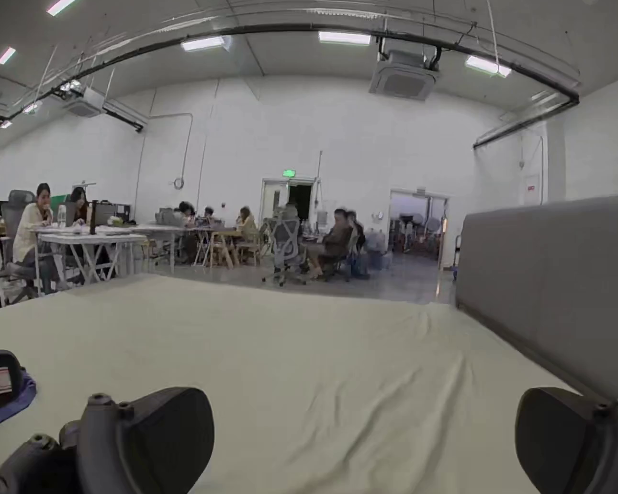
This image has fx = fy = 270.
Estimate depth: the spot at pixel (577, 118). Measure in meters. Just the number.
4.022

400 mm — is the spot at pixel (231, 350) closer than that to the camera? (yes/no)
no

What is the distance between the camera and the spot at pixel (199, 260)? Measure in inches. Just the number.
204.0

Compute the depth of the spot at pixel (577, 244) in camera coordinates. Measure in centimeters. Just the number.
47.2

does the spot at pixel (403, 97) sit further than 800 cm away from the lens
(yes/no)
no

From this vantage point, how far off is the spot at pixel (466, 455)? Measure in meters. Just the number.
0.306

